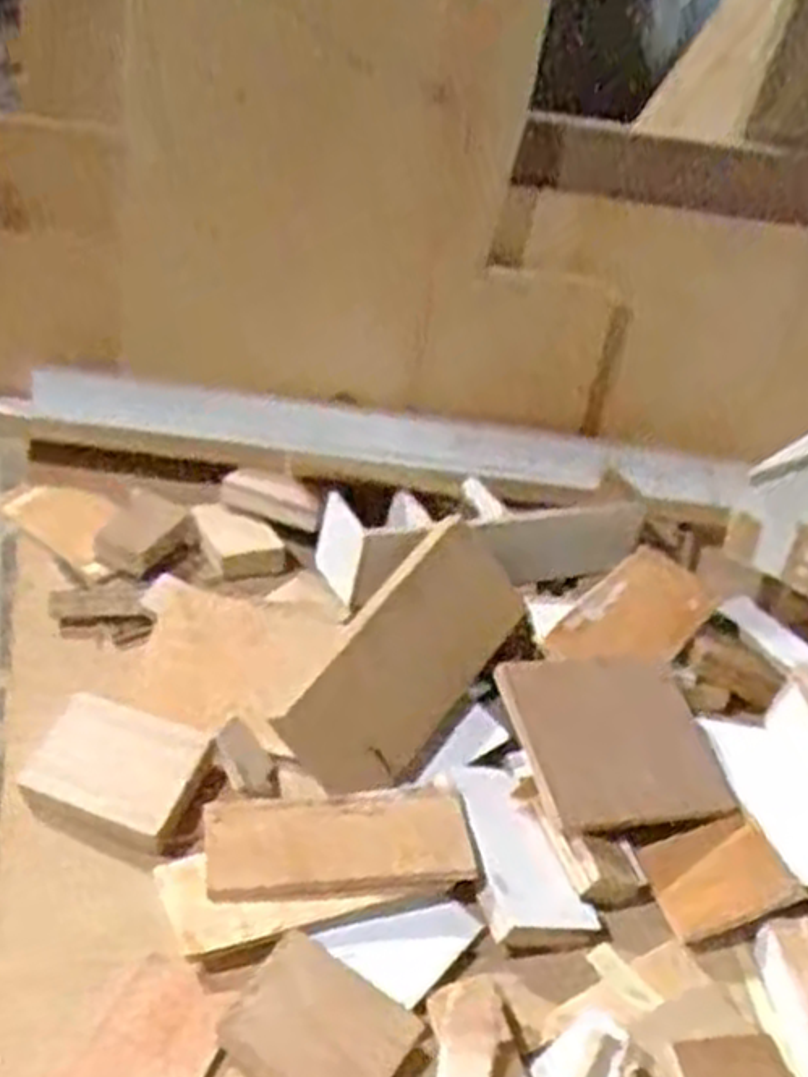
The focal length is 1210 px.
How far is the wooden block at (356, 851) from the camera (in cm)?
58.3
